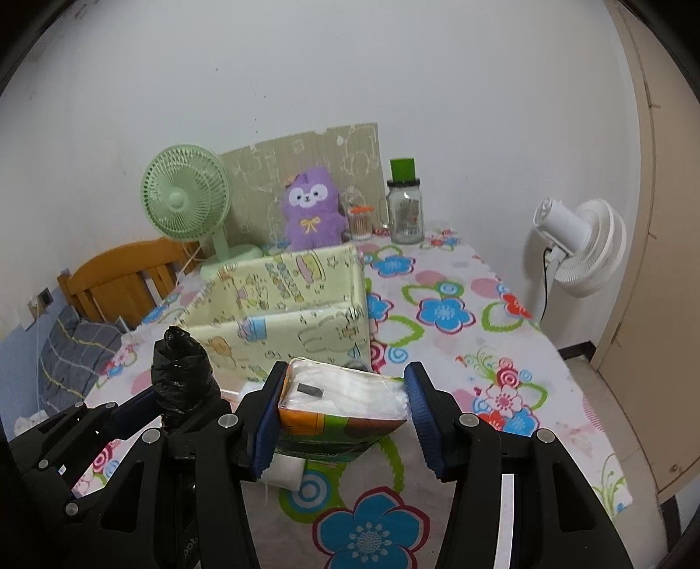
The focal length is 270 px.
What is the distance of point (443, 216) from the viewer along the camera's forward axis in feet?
2.263

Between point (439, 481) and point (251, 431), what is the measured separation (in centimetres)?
17.9

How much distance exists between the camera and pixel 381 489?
17.7 centimetres

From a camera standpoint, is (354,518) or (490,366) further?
(490,366)

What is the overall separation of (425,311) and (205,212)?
0.456m

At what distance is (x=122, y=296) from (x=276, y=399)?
1116mm

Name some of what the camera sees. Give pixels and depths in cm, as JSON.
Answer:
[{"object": "flowered tablecloth", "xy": [459, 315], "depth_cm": 34.9}, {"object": "tissue pack", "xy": [341, 407], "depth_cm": 9.7}]

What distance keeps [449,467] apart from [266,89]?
2.533 ft

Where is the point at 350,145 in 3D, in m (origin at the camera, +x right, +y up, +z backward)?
(0.005, 0.389, -0.599)

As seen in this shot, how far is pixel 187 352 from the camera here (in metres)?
0.121

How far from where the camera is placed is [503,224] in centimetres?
68.9

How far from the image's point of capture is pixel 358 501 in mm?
170

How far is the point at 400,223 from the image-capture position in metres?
0.554

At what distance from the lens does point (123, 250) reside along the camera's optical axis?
2.279ft

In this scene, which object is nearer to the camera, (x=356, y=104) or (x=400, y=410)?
(x=400, y=410)

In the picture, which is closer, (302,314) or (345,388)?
(345,388)

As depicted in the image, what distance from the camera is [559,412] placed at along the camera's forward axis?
0.625ft

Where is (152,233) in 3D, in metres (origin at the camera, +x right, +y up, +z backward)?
(-0.643, 0.217, -0.698)
